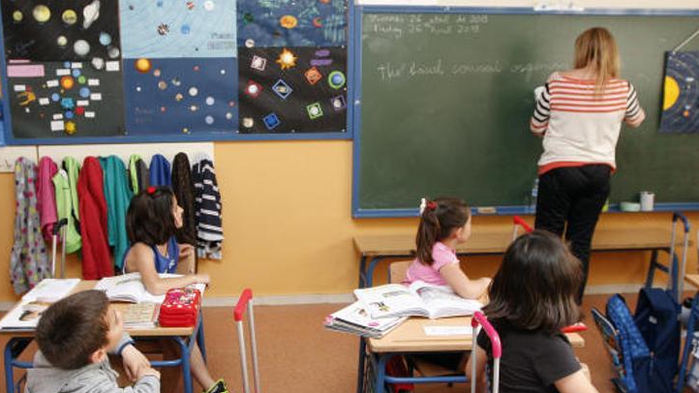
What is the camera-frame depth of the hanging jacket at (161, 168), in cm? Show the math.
Edge pixels: (160, 154), (160, 186)
Actual span across the line of sight ≈ 20.5 cm
Span in pixels = 186 − 154 = 32 px
Focal length ≈ 600 px
Depth = focal length × actual span ÷ span in pixels = 600 × 20.5 ÷ 32 = 384.4 cm
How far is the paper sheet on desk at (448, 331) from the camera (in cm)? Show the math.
Edge pixels: (423, 330), (472, 330)
Actual span across the line of sight ≈ 17.5 cm
Span in pixels = 472 − 423 = 49 px
Depth = focal length × actual span ÷ span in pixels = 600 × 17.5 ÷ 49 = 214.3 cm
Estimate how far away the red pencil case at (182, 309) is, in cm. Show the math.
Edge pixels: (159, 307), (200, 307)
Actual span across the line of sight ≈ 15.4 cm
Span in pixels = 200 − 159 = 41 px
Depth = focal length × actual span ÷ span in pixels = 600 × 15.4 ÷ 41 = 225.4 cm
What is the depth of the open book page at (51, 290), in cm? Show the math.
Edge pixels: (21, 301), (81, 280)
Actual span across the line of sight ≈ 28.2 cm
Span in pixels = √((81 − 21)² + (301 − 280)²) = 64 px
Depth = focal length × actual span ÷ span in pixels = 600 × 28.2 ÷ 64 = 264.4 cm
